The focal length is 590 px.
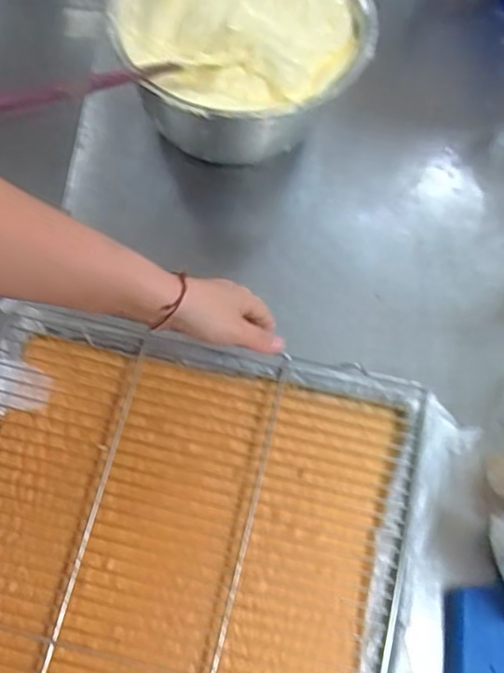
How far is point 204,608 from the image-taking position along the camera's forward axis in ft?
1.475

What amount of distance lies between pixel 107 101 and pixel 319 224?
27.3cm

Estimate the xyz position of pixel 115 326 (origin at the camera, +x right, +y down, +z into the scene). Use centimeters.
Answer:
(-12.9, -0.6, 54.2)

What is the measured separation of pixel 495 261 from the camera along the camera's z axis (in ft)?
2.166

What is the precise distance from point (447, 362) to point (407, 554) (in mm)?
205

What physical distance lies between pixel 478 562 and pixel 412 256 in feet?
1.029

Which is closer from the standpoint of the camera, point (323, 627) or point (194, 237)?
point (323, 627)

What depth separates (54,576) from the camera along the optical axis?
44.3 cm

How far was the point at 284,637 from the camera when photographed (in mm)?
448

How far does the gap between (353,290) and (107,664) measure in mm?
428

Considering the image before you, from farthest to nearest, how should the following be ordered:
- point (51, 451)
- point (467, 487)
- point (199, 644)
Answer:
point (467, 487) > point (51, 451) > point (199, 644)

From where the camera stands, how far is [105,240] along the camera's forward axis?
1.358 ft

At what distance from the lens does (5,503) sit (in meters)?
0.465

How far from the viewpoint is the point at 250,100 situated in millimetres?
611

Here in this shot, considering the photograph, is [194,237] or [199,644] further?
[194,237]

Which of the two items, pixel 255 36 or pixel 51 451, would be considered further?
pixel 255 36

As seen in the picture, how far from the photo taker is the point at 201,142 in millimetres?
641

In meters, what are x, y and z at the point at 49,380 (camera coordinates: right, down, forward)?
(-0.184, 0.042, 0.514)

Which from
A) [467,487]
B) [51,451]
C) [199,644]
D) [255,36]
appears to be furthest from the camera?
[255,36]

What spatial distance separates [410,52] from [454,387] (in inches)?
19.18

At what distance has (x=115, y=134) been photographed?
2.275 ft

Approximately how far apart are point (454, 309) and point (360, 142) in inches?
8.96

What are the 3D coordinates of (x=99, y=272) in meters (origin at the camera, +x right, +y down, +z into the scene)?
(-0.109, -0.042, 0.414)
